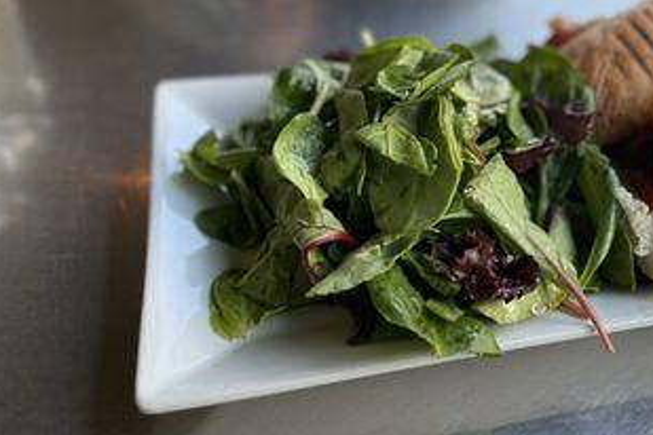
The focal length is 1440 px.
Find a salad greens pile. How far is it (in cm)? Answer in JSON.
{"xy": [415, 195], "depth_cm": 51.2}
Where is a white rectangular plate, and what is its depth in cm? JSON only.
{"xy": [322, 330], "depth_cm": 51.9}
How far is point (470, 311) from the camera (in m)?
0.51
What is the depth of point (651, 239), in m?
0.54
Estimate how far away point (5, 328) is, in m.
0.53
